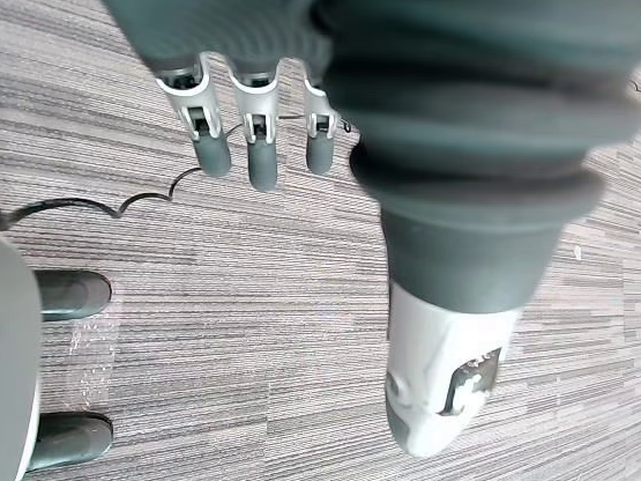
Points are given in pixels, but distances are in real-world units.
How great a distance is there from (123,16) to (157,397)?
614 millimetres

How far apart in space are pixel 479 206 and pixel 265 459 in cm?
72.1

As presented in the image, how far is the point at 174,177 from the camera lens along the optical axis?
1.967 feet

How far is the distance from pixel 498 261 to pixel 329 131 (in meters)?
0.10

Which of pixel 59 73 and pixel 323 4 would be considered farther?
pixel 59 73

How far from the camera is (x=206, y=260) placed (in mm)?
618

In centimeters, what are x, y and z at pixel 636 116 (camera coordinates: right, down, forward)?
(5.3, -2.1, 5.9)

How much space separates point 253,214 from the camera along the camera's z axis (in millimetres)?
664

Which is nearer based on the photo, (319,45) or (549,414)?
(319,45)

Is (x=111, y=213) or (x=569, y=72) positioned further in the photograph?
(x=111, y=213)

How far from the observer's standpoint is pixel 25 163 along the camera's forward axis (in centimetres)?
50.8

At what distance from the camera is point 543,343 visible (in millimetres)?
1092

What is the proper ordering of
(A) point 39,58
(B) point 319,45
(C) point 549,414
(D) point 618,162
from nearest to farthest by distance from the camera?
1. (B) point 319,45
2. (A) point 39,58
3. (C) point 549,414
4. (D) point 618,162

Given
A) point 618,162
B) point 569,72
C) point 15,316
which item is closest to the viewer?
point 569,72

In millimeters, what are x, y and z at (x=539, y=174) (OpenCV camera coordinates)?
(38, -11, 60)

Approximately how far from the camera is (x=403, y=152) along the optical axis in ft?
0.21

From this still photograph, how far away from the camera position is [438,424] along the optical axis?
0.322ft

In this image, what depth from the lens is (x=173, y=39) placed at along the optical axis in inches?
3.36

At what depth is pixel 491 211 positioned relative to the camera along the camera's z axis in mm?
61

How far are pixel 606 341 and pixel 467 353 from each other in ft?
5.30

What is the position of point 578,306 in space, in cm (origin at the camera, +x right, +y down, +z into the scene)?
(88.8, 22.9, 120.4)

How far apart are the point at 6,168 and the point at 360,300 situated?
2.103 ft

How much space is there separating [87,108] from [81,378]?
41.2cm
